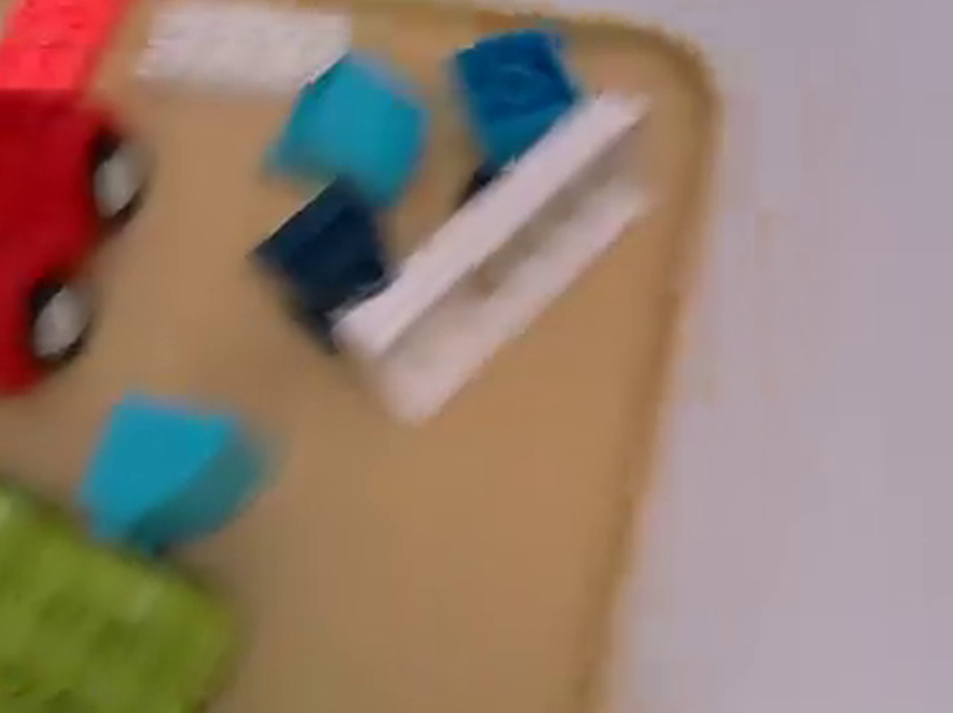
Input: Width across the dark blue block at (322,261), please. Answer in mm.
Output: I'd put it at 33 millimetres.
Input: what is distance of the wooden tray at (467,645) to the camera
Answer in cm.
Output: Estimated at 25.3 centimetres.
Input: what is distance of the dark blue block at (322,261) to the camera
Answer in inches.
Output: It's about 10.3 inches away.
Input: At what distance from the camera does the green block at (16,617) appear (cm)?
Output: Somewhere near 23.7 centimetres.
